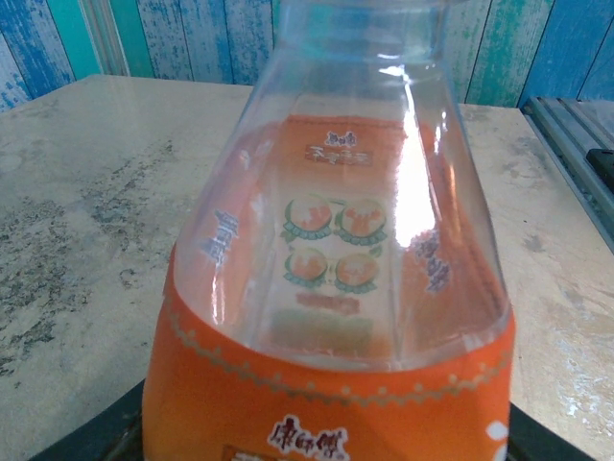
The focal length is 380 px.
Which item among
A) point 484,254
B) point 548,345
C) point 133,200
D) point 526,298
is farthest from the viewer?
point 133,200

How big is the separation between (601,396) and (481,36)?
20.78 inches

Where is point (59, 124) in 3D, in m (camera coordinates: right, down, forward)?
(-0.321, -0.137, 0.478)

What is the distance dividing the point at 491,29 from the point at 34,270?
0.633 m

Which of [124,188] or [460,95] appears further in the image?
[460,95]

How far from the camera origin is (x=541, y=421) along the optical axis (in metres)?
0.188

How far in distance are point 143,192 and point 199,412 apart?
1.078ft

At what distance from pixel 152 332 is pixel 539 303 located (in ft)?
0.827

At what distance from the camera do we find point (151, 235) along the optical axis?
30.1 cm

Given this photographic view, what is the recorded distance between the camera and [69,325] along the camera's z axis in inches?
9.07

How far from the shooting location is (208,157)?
40.9 centimetres

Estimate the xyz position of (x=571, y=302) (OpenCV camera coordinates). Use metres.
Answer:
(0.178, 0.048, 0.251)

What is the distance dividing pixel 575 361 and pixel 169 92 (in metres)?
0.596

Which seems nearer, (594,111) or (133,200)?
(133,200)

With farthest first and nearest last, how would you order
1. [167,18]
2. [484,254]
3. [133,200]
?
[167,18] → [133,200] → [484,254]

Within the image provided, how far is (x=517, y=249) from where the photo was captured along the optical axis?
294 millimetres

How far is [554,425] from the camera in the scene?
0.612 ft

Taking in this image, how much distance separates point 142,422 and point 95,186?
35.1 centimetres

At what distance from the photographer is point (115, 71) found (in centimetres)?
69.3

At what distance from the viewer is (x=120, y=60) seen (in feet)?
2.265

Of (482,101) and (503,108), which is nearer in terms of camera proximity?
(503,108)

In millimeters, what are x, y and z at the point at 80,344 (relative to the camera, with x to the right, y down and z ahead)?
(-135, 67, 220)

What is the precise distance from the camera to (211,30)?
24.91 inches
